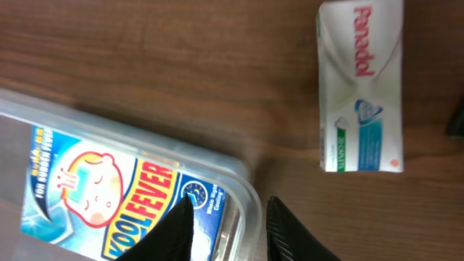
Scanning sideways across the image, starting from which edge, left or right, would the white Panadol box at pixel x=359, y=25 turn up later? left
Say the container at pixel x=32, y=116 is blown leftward. Does it drift toward the middle or the edge of the image? the edge
